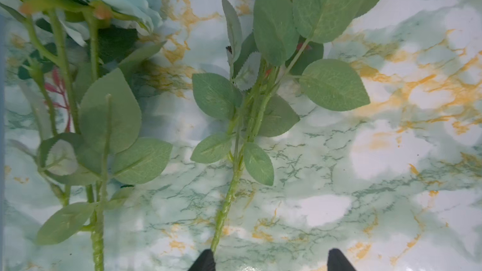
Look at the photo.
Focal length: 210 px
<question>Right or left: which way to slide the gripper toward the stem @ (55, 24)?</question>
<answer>left</answer>
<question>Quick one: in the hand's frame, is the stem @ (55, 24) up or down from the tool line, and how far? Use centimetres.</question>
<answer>up: 8.8 cm</answer>
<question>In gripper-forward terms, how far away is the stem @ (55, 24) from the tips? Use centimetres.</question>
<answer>about 8.6 cm</answer>
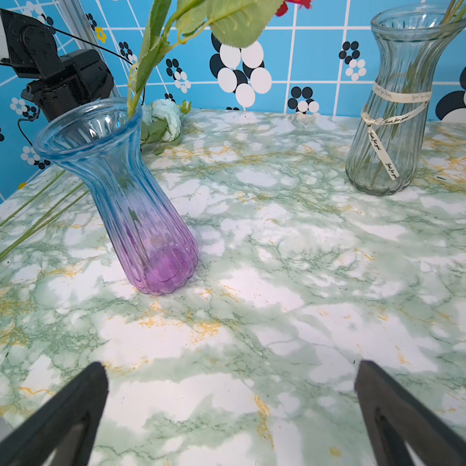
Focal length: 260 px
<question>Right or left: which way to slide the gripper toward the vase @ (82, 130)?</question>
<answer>left</answer>
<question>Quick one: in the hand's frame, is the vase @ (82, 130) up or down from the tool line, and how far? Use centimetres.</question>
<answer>up: 5.1 cm</answer>
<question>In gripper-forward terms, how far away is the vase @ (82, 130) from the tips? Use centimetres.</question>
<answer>about 22.8 cm</answer>
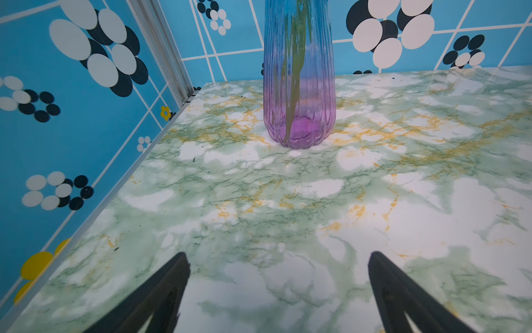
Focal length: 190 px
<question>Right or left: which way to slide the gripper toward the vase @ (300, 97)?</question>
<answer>right</answer>
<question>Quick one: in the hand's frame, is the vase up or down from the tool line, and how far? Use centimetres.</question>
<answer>up: 4.4 cm</answer>
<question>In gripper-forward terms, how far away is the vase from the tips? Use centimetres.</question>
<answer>about 17.5 cm</answer>
